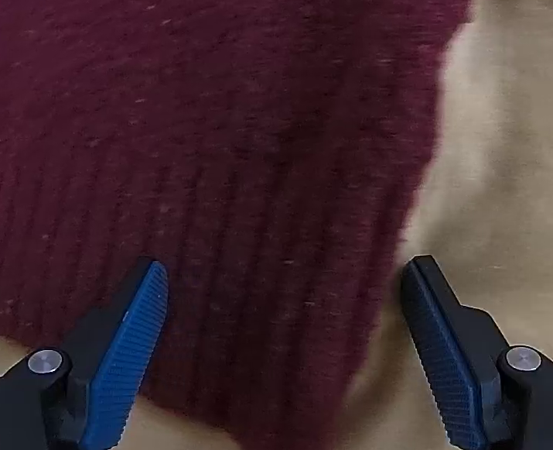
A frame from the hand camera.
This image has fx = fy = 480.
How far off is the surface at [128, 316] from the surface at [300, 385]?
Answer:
It comes to 39 millimetres.
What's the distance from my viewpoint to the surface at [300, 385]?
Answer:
It's about 101 millimetres away.
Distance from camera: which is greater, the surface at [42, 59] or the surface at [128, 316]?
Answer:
The surface at [42, 59] is more distant.
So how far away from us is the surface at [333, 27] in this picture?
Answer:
119 millimetres from the camera.
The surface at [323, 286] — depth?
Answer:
Close to 105 millimetres.
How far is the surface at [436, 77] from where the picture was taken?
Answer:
Looks like 95 millimetres.
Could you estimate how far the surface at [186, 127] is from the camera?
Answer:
Its depth is about 134 millimetres.
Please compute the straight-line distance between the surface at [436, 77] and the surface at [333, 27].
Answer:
About 38 millimetres apart.
